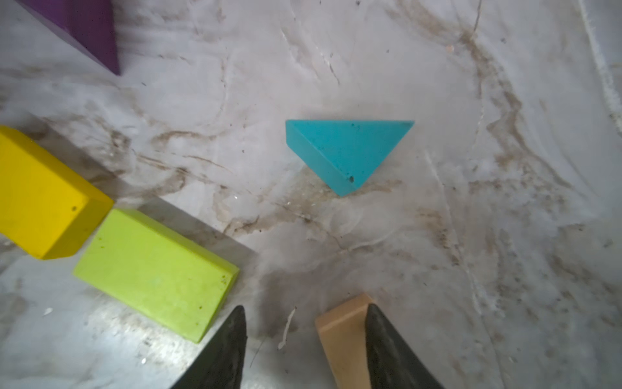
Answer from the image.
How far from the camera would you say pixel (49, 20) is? 9.5 cm
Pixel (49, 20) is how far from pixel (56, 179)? 6.5 cm
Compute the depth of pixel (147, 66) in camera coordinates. 12.0 cm
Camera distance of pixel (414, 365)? 6.4 cm
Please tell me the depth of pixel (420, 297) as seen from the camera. 11.5 cm
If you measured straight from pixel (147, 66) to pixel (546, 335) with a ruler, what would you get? 25.7 cm
